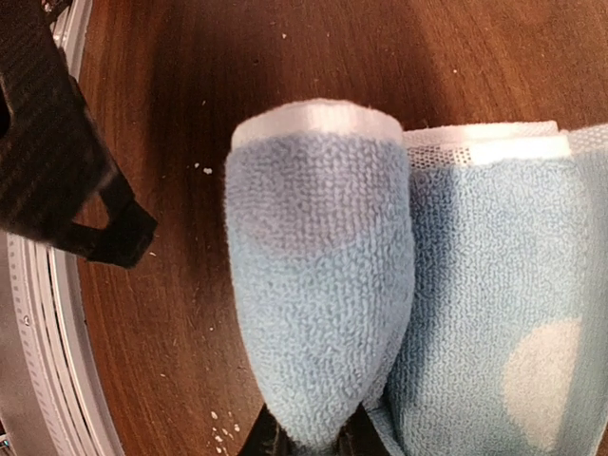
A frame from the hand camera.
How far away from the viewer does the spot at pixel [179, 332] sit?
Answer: Close to 0.139m.
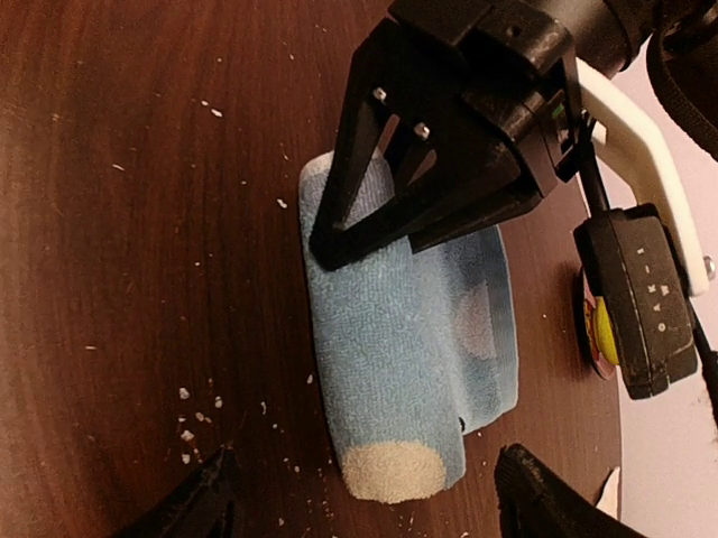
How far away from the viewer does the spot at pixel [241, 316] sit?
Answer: Close to 0.138m.
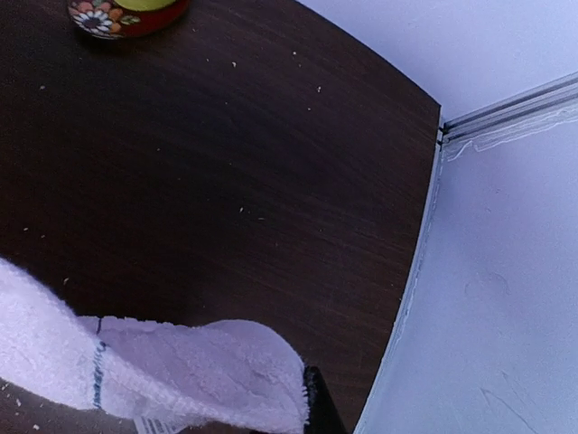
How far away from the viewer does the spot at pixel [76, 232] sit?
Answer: Close to 0.243m.
